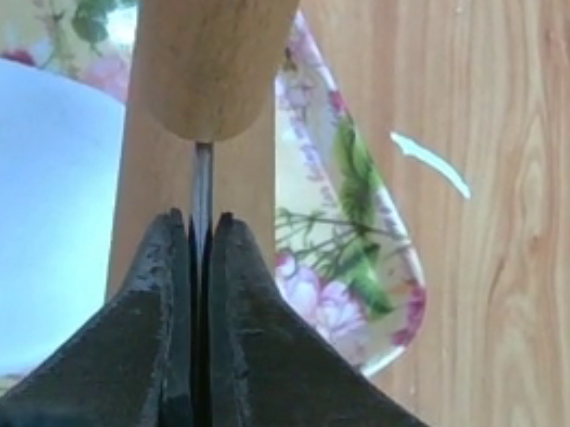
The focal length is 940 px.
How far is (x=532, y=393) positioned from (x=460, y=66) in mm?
108

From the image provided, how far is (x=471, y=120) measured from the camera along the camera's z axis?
0.308m

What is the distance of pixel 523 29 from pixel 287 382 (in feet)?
0.827

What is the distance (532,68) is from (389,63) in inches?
1.99

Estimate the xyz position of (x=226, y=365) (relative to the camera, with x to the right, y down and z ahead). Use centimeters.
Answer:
(-0.6, 1.4, 9.0)

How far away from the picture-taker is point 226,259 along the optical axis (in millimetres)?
122

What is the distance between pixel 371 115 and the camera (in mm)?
299

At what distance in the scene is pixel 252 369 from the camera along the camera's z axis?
8.9 cm

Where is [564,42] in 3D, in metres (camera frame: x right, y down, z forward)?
(0.093, -0.058, 0.318)

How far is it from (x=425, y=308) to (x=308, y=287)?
0.040m

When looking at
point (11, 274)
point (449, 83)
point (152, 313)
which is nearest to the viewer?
point (152, 313)

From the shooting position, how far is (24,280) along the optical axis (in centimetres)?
25.6

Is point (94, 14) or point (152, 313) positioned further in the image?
point (94, 14)

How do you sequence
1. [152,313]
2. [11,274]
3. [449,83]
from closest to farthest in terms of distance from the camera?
[152,313] → [11,274] → [449,83]

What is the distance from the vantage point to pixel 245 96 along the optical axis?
0.126m

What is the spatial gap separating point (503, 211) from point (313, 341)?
224 millimetres

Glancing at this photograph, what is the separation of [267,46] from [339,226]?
0.175 meters

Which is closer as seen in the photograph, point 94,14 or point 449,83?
point 94,14

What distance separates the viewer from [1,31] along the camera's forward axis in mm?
262

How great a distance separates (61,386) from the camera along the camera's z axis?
83 millimetres

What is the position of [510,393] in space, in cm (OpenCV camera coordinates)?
(7.1, 5.7, 31.2)

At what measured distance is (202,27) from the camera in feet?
0.379
